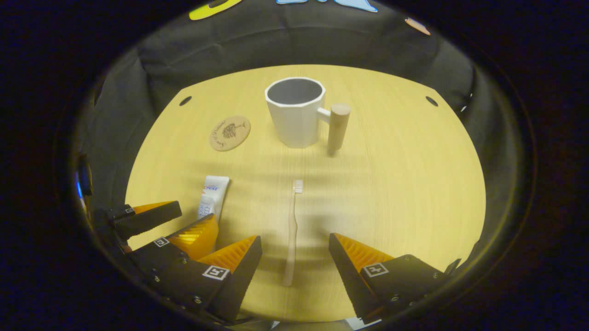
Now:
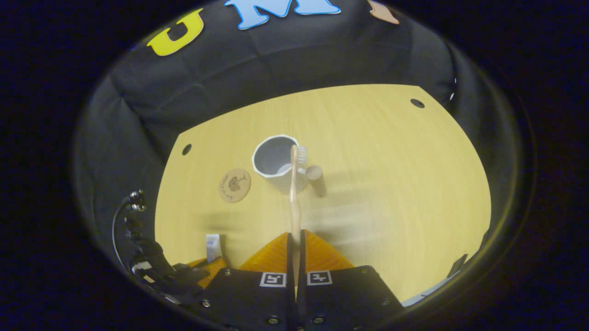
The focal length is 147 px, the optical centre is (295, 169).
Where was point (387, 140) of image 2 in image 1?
[400, 119]
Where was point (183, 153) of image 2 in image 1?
[180, 104]
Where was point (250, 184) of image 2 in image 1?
[248, 132]
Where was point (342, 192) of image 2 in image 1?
[353, 154]
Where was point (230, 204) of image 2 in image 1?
[219, 152]
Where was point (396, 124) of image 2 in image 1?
[410, 109]
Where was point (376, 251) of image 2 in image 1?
[385, 228]
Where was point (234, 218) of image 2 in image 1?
[219, 168]
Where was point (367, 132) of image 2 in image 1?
[383, 108]
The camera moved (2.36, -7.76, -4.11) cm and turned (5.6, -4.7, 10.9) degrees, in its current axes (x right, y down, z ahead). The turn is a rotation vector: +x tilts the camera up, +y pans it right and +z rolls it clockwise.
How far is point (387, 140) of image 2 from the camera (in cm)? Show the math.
Match in image 1: (400, 119)
Lens distortion: too large to triangulate
Estimated depth ~ 30.1 cm
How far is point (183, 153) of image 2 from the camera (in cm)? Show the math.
Match in image 1: (180, 104)
Lens distortion: too large to triangulate
Estimated depth ~ 47.9 cm
